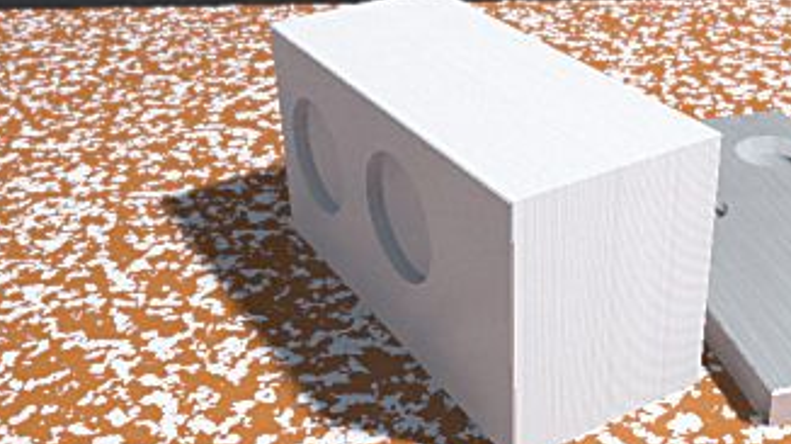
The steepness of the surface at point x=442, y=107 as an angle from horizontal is 0°.
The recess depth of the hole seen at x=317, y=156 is 0.004 meters.
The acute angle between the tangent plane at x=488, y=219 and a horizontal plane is 90°.
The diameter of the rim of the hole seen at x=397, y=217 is 0.032 meters.
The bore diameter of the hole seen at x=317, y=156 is 0.032 meters.
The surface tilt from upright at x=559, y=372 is 0°.
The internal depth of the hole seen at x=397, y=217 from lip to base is 0.004 meters.
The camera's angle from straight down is 60°.
